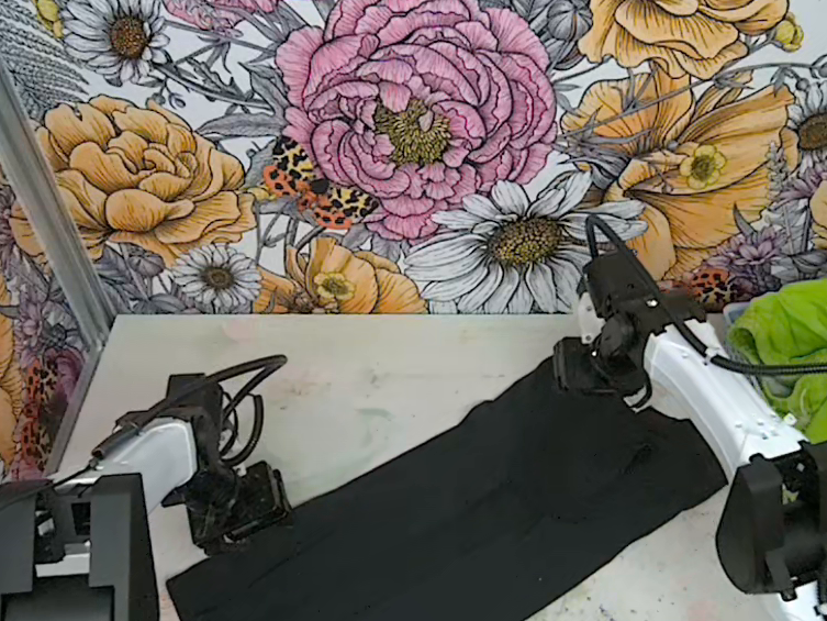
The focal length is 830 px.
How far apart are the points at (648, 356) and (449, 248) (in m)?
0.44
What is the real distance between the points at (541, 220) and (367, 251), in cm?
24.9
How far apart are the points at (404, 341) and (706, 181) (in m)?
0.47
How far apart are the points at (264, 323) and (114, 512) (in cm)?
72.9
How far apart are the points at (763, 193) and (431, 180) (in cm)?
44.4
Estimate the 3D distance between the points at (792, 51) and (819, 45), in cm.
3.1
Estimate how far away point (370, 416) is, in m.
1.13
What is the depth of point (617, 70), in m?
0.98
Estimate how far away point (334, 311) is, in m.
1.27
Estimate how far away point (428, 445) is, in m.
1.10
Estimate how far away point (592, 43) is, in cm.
96.1
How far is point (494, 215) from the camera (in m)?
1.14
